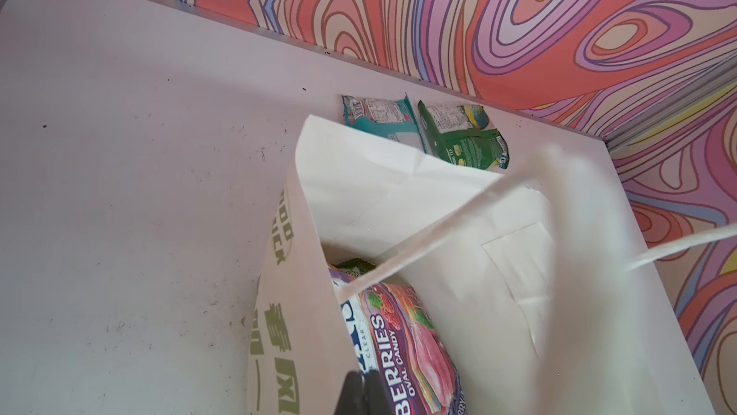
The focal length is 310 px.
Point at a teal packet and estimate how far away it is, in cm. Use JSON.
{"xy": [380, 117], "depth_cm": 47.2}
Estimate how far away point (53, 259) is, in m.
0.29
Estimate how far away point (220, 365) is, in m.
0.31
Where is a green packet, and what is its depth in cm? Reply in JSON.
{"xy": [466, 140], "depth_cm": 52.1}
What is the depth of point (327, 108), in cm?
48.3
